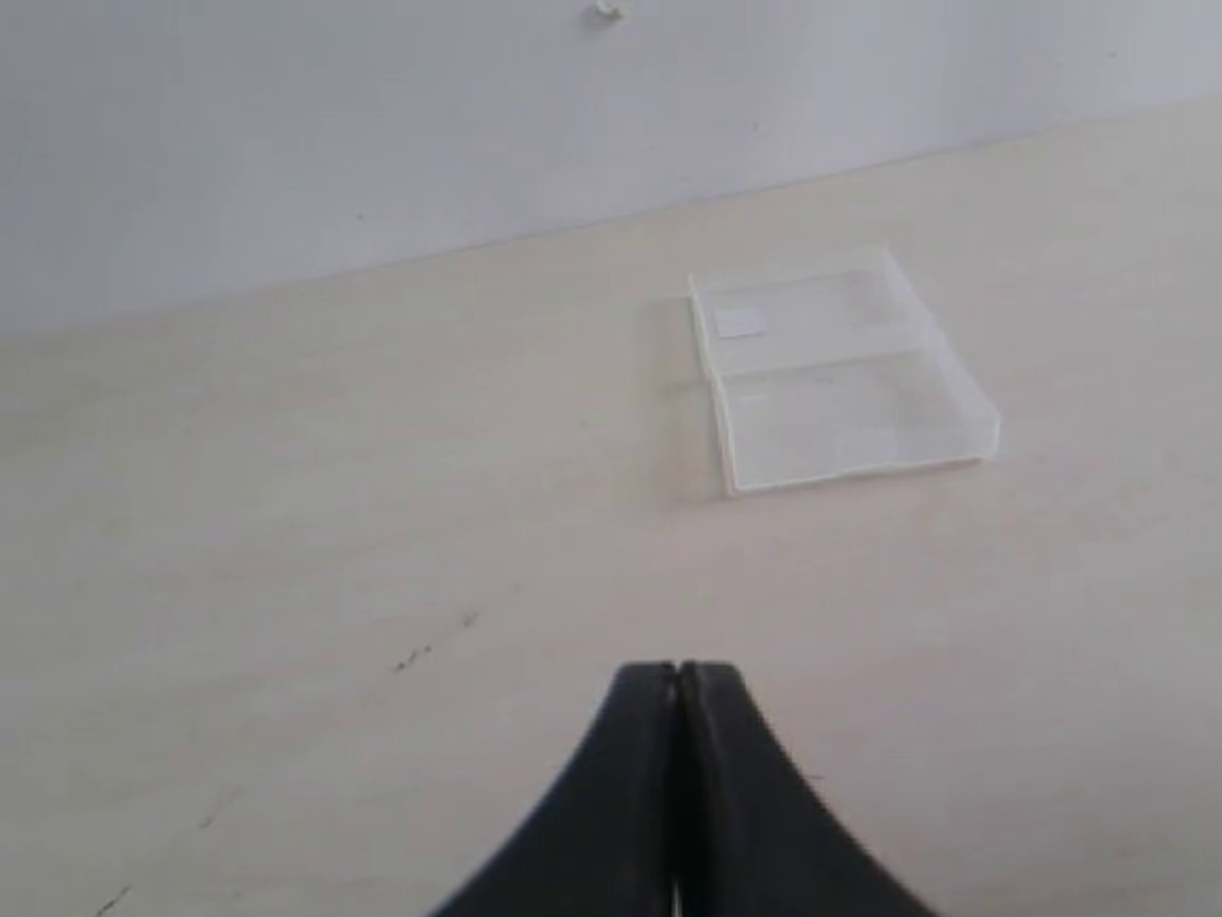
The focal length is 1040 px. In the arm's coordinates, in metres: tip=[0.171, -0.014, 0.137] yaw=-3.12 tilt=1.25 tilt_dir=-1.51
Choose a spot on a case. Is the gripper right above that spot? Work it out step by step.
Case: pixel (837, 392)
Going straight down, the gripper lands: below the picture
Error right in the picture ≈ 0.054 m
Error up in the picture ≈ 0.322 m
Picture right, in the arm's axes = (cos(yaw), sin(yaw)) = (cos(-3.12), sin(-3.12)) = (-1.000, -0.022)
Picture up, in the arm's axes = (-sin(yaw), cos(yaw)) = (0.022, -1.000)
Move = error right · picture right + error up · picture up = 0.054 · (-1.000, -0.022) + 0.322 · (0.022, -1.000) = (-0.047, -0.323) m
New position = tip + move = (0.171, -0.014) + (-0.047, -0.323) = (0.124, -0.337) m
Length of the move = √((-0.047)² + (-0.323)²) = 0.326 m
Lined up (within 0.02 m)? 0.326 ≥ 0.02, so no
